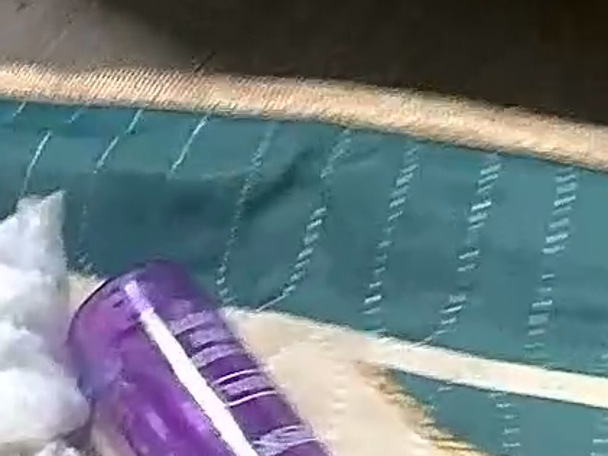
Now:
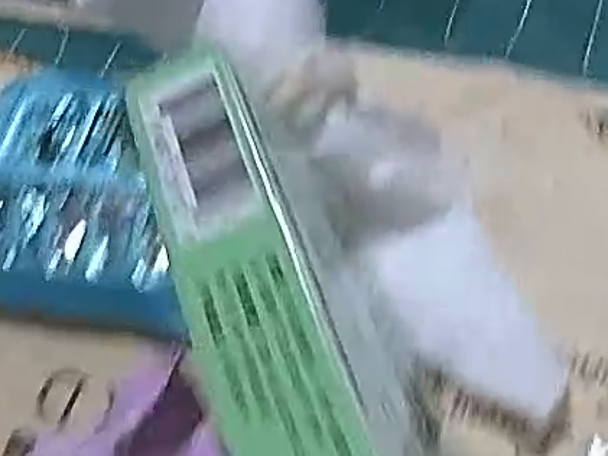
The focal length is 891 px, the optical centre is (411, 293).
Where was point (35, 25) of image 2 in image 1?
out of view
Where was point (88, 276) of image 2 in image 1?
out of view
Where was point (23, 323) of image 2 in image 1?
out of view
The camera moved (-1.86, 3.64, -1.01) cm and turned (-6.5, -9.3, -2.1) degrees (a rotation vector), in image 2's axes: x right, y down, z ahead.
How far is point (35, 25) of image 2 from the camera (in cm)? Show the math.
Same point in image 1: out of view, so can't triangulate
Depth ≈ 25.0 cm
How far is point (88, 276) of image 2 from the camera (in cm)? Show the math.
Same point in image 1: out of view, so can't triangulate
Depth ≈ 20.7 cm
